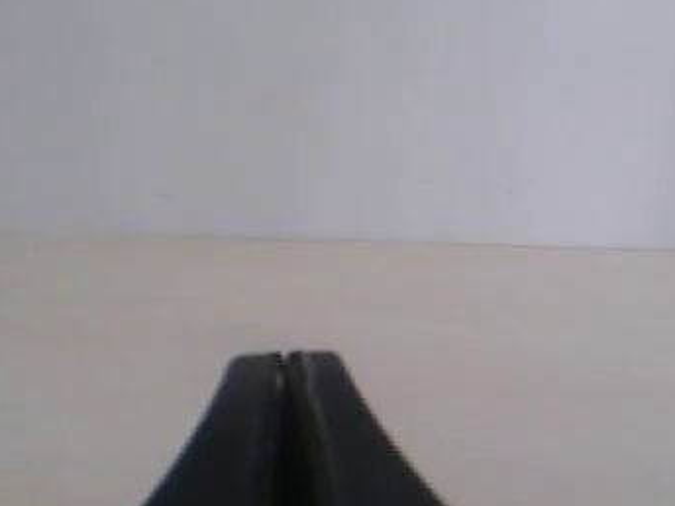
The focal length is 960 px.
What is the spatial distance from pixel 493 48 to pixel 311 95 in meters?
0.131

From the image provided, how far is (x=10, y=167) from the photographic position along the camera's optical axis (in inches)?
26.49

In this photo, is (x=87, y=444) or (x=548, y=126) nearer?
(x=87, y=444)

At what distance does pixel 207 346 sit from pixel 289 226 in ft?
0.529

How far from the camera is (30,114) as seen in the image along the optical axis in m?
0.655

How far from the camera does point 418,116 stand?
69.2 centimetres

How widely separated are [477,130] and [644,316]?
0.554 feet

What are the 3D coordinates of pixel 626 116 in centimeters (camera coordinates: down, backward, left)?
(-9.9, -71.1, -20.9)

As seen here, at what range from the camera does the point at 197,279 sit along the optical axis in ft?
2.181

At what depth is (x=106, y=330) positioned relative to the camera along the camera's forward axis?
59.4 cm

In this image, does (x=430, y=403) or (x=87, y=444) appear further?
(x=430, y=403)

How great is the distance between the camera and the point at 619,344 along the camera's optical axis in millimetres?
628

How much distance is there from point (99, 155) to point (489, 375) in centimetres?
30.9

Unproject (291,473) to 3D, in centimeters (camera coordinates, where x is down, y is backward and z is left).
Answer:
(2.2, -9.8, 0.5)

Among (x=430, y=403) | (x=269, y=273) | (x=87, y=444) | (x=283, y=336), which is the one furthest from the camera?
(x=269, y=273)

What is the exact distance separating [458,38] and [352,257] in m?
0.175

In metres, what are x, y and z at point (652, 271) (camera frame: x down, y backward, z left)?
(0.012, -0.729, -0.229)

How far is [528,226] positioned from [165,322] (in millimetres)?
295

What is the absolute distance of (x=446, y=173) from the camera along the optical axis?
0.716 meters

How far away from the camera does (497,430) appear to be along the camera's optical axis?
1.747 ft

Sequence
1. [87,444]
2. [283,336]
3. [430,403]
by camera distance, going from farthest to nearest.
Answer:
1. [283,336]
2. [430,403]
3. [87,444]

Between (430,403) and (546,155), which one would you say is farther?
(546,155)

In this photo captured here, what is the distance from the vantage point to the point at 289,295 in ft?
2.137
